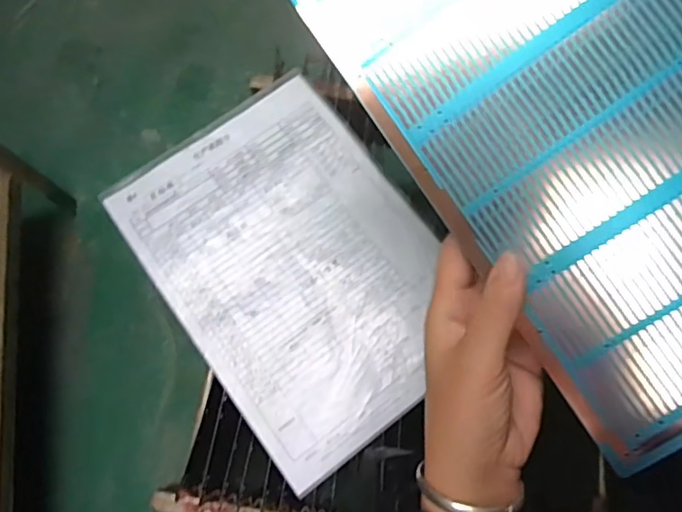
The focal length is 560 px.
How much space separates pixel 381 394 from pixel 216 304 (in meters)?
0.153

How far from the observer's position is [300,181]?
495mm

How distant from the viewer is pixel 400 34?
11.34 inches

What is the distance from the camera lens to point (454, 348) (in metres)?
0.284

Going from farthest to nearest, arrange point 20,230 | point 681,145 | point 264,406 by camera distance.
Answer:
1. point 20,230
2. point 264,406
3. point 681,145

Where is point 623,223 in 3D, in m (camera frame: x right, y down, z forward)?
(0.138, -0.016, 0.270)

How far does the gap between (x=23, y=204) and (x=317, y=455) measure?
508 mm

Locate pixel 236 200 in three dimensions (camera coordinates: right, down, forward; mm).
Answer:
(-90, -48, 487)

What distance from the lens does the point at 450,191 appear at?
287 millimetres

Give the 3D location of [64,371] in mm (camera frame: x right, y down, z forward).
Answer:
(-355, 148, 740)

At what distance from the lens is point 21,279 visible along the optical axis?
26.98 inches

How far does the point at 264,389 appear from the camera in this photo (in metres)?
0.442

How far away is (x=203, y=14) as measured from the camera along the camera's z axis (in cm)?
91.5

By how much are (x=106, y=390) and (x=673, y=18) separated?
72.8cm

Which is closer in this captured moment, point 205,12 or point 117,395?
point 117,395

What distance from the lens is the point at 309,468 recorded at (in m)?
0.427

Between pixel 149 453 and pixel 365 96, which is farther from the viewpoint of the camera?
pixel 149 453

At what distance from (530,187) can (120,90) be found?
788mm

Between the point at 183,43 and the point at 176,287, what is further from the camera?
the point at 183,43

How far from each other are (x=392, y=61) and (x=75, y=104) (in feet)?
2.470

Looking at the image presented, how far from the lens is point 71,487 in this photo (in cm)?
70.4

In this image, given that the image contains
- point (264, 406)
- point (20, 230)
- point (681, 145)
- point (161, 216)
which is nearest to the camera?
point (681, 145)

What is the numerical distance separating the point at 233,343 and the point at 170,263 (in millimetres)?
87
